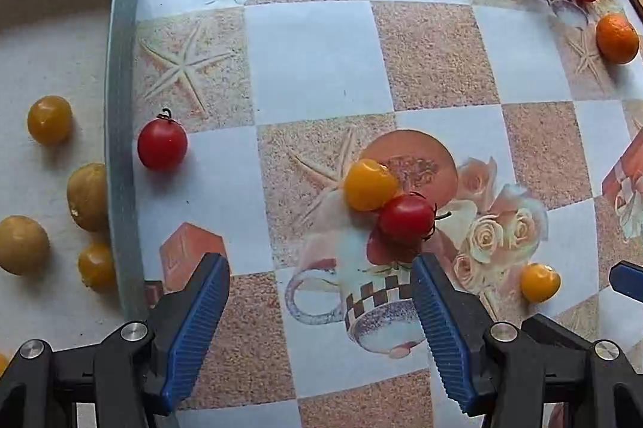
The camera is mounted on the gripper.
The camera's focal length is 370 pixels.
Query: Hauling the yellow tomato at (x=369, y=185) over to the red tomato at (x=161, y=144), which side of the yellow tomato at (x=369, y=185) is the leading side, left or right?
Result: Left.
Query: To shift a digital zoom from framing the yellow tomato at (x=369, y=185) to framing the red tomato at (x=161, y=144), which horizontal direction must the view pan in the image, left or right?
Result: Left.
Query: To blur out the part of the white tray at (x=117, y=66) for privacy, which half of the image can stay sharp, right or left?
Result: Right.
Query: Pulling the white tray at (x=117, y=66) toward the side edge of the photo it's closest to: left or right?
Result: Left.
